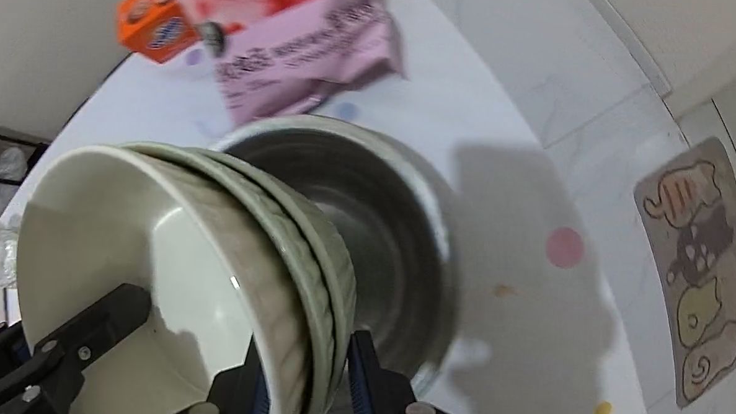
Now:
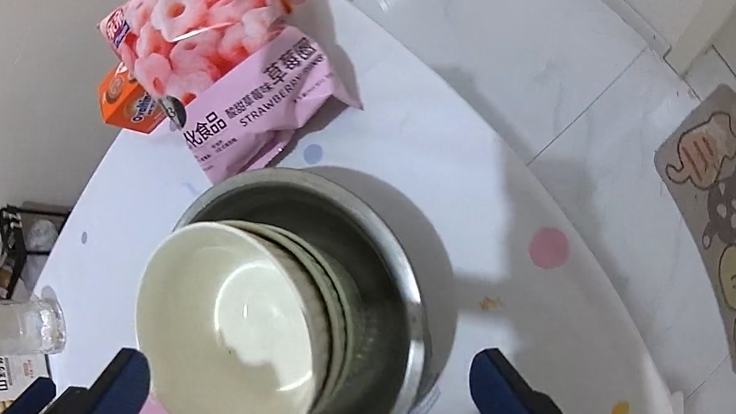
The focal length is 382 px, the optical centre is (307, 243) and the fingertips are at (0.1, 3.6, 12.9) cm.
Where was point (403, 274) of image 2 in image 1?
[441, 243]
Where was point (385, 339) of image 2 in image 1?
[393, 306]
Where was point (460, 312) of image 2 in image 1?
[470, 294]
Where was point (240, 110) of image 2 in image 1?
[289, 51]
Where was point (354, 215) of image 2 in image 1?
[401, 177]
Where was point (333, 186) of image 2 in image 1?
[383, 145]
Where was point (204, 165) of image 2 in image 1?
[231, 103]
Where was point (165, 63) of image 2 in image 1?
out of view
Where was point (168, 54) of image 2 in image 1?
out of view
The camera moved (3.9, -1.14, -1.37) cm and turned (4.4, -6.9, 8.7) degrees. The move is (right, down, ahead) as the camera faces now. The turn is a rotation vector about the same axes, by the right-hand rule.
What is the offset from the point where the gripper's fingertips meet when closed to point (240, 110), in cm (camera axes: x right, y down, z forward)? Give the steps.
Match in image 1: (289, 51)
Lens distortion: significant, but it mostly cancels in the depth
Without the rotation = (289, 51) rotated by (-4.4, 6.9, -8.7) degrees = (309, 88)
Disparity in x = 309 − 240 = 69 px
Pixels from centre = 309 − 307 = 2 px
Depth = (focal length × move right − pixels from centre × move ahead) ÷ disparity = (382 × 3.9 − 2 × (-1.37)) ÷ 69 = (1489.8 − (-2.74)) ÷ 69 = 1492.54 ÷ 69 = 21.6 cm
Right of the camera ≈ -4.0 cm
Down from the camera ≈ -8.0 cm
Offset = (right, down, depth) − fingertips = (-4.0, -8.0, 21.6) − (0.1, 3.6, 12.9) = (-4.1, -11.6, 8.7) cm
Would the fingertips close on that exact spot? no
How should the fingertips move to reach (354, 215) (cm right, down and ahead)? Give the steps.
Match in image 1: (401, 177)
Lens distortion: small
Without the rotation = (401, 177) rotated by (-4.4, 6.9, -8.7) degrees = (441, 188)
Disparity in x = 441 − 354 = 87 px
Pixels from centre = 441 − 307 = 134 px
Depth = (focal length × move right − pixels from centre × move ahead) ÷ disparity = (382 × 3.9 − 134 × (-1.37)) ÷ 87 = (1489.8 − (-183.58)) ÷ 87 = 1673.38 ÷ 87 = 19.2 cm
Right of the camera = (x − centre x) × depth ÷ focal length = (354 − 307) × 19.2 ÷ 382 = 2.4 cm
Down from the camera = (y − centre y) × depth ÷ focal length = (215 − 243) × 19.2 ÷ 382 = -1.4 cm
Offset = (right, down, depth) − fingertips = (2.4, -1.4, 19.2) − (0.1, 3.6, 12.9) = (2.3, -5.0, 6.3) cm
Would the fingertips close on that exact spot? no
